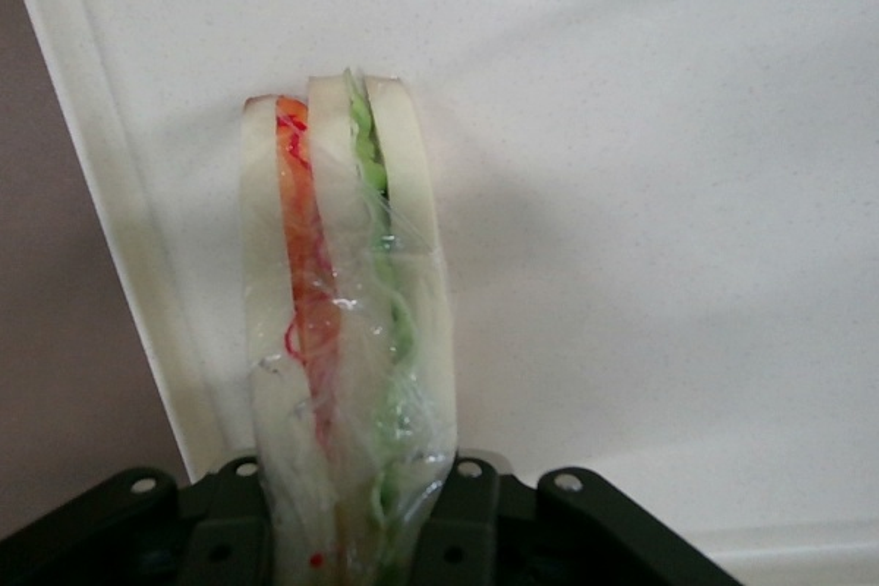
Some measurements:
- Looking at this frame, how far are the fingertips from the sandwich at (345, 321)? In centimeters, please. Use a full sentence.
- The Euclidean distance from the gripper fingertips to the sandwich at (345, 321) is 6.3cm.
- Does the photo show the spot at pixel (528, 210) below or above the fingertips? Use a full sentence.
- In the photo, the spot at pixel (528, 210) is above the fingertips.
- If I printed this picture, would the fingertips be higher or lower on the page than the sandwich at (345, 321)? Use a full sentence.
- In the picture, the fingertips appear lower than the sandwich at (345, 321).
